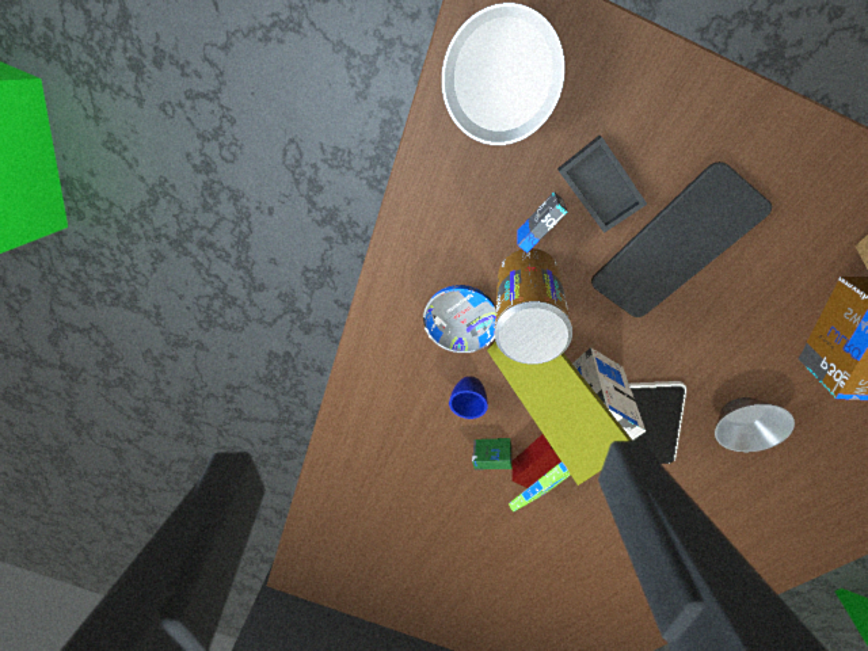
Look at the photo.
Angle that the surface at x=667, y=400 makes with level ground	0 degrees
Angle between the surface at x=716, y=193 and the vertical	90 degrees
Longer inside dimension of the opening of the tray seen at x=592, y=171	2.7 in
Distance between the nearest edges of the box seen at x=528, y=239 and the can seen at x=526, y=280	0.4 in
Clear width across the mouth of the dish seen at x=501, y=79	3.6 in
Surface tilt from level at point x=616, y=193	0 degrees
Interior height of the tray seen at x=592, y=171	0.3 in
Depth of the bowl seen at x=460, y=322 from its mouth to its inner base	1.1 in
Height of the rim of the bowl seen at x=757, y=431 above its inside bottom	1.1 in
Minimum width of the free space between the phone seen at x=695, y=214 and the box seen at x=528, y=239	3.2 in
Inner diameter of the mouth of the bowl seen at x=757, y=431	3.0 in
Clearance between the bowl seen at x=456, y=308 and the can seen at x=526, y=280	0.4 in
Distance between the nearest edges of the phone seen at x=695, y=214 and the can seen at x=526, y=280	1.3 in
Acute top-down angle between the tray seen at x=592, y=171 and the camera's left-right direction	47 degrees
